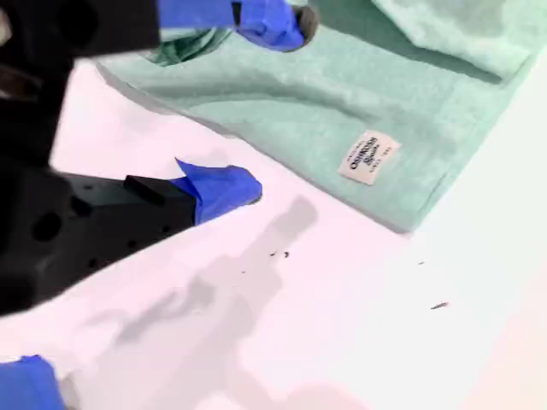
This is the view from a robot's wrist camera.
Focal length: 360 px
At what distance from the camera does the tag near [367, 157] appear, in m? 0.177 m, roughly.
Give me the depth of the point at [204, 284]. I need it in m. That's 0.184 m.
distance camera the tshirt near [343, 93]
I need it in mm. Depth: 187 mm.
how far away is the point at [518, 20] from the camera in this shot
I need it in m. Estimated at 0.173 m.
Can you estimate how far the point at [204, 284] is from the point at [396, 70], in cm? Just about 15.2 cm.
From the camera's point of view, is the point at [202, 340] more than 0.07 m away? yep
